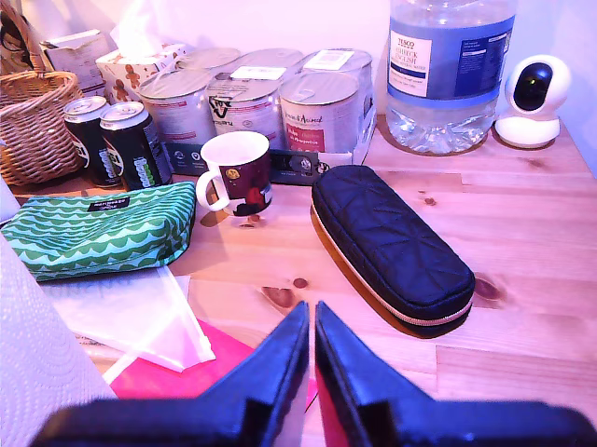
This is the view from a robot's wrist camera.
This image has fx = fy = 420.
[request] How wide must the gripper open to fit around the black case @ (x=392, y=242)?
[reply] 9.6cm
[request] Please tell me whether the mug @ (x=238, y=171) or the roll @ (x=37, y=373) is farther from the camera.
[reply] the mug
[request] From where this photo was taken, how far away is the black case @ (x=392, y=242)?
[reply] 40.0cm
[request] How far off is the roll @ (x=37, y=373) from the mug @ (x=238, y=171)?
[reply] 31.3cm
